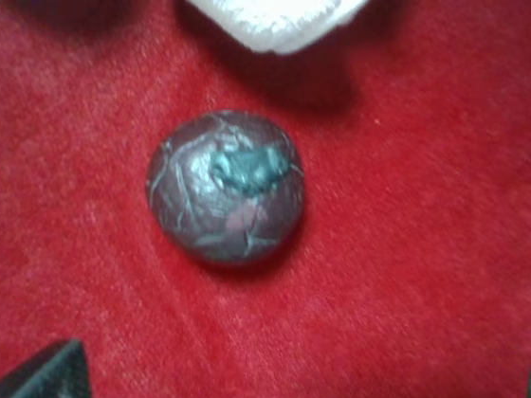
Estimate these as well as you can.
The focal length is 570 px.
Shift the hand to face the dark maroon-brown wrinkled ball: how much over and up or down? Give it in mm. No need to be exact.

26 mm to the left; 13 mm up.

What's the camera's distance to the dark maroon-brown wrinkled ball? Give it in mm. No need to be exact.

198 mm.

